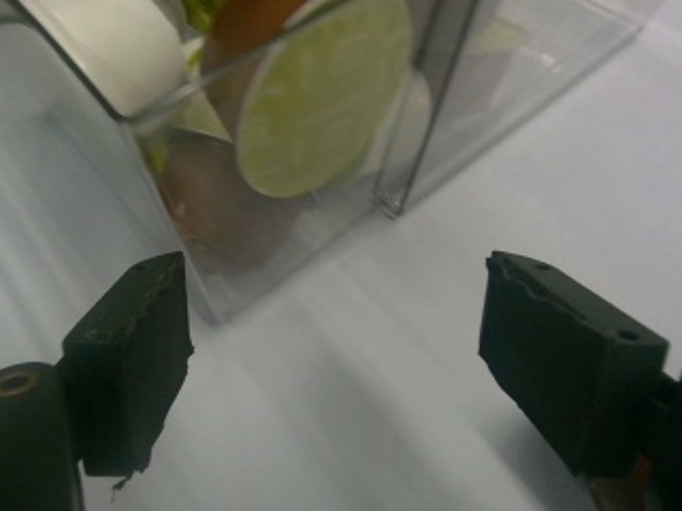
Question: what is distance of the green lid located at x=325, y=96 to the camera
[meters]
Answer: roughly 0.103 m

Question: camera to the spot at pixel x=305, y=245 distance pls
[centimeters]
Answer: roughly 17.2 cm

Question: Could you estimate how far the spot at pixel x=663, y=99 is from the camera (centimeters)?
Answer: roughly 23.8 cm

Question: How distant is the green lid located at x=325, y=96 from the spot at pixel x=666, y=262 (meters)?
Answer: roughly 0.158 m

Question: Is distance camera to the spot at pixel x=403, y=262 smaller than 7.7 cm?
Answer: no

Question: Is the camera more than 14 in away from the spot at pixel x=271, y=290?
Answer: no

